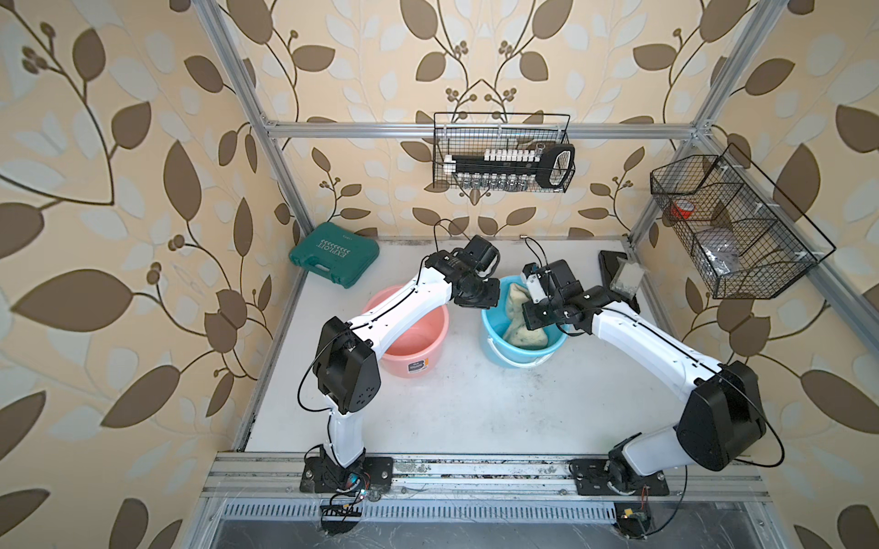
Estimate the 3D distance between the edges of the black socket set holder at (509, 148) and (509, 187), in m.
0.10
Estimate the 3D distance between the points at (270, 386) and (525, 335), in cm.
68.4
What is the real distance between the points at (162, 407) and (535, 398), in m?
0.80
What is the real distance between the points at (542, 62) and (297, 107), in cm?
64.8
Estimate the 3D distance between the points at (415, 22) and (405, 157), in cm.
33.8
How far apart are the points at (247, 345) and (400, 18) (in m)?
0.88
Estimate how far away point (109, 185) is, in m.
0.54
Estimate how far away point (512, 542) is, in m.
0.68
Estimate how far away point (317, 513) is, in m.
0.71
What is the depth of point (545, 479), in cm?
75.9
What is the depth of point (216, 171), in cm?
78.2
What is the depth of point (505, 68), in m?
0.83
